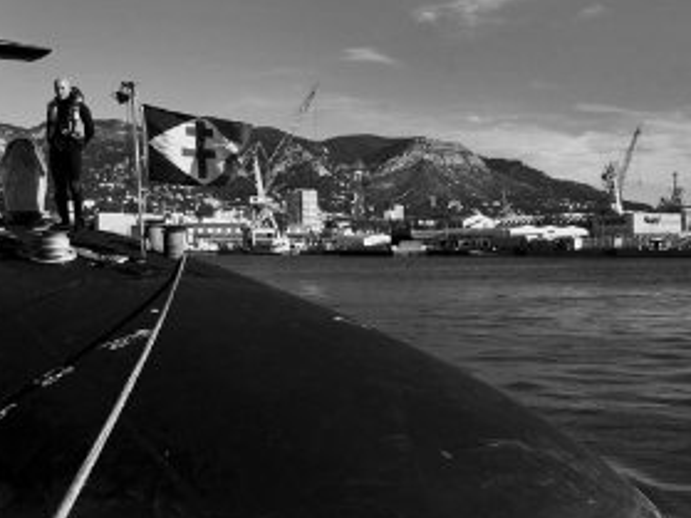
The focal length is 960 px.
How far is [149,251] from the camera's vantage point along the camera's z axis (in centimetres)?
771

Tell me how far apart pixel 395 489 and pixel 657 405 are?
8858mm

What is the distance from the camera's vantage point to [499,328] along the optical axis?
25.2 metres

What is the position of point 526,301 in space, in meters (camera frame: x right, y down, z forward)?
(7.01, 1.62, 38.27)

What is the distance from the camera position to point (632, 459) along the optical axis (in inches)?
343

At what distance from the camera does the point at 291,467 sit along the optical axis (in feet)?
13.4

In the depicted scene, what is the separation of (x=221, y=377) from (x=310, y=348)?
2.00 feet

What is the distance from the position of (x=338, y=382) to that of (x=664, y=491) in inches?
150

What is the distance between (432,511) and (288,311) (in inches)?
90.9

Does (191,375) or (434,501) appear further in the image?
(191,375)

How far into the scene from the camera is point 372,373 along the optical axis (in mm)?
4979

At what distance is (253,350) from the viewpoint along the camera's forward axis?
514cm

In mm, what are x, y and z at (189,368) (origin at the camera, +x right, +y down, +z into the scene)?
(-796, 553, 4908)

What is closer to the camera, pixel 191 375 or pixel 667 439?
pixel 191 375

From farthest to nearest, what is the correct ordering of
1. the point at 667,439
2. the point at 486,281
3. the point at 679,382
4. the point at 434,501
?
the point at 486,281, the point at 679,382, the point at 667,439, the point at 434,501

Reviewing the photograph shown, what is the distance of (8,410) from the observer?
4867mm

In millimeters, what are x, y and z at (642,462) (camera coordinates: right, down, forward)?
(2549, 1741, 8608)

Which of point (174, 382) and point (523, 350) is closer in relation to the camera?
point (174, 382)

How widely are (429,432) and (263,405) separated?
0.77 meters

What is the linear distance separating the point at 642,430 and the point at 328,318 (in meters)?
5.47

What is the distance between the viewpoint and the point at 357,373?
4.94m

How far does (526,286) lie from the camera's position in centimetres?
5151

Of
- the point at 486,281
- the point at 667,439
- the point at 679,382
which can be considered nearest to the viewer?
the point at 667,439
